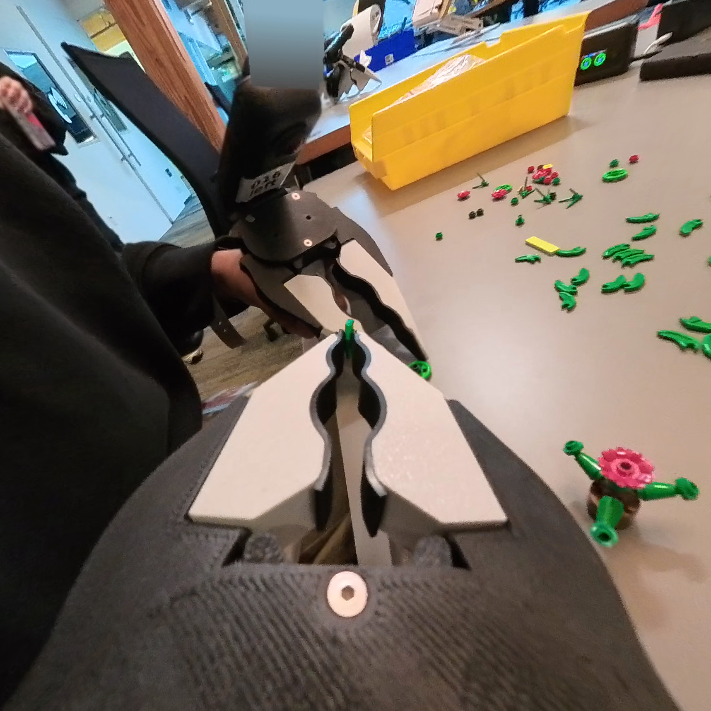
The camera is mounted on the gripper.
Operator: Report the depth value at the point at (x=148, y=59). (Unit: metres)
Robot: 1.410 m, roughly.
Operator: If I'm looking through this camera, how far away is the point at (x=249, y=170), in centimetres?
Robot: The camera is 19.1 cm from the point at (x=249, y=170).
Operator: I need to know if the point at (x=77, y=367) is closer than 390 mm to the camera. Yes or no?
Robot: yes
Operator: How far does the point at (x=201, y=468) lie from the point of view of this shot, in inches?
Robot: Close to 2.8 in.
